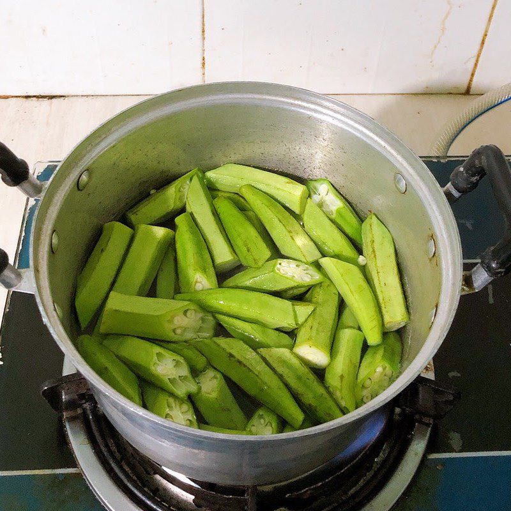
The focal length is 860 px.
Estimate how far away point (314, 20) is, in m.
0.611
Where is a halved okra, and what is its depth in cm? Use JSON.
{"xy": [245, 305], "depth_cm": 49.6}
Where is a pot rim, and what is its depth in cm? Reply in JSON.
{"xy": [381, 142], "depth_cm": 48.5}
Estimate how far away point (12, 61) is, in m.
0.632
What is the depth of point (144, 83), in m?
0.659
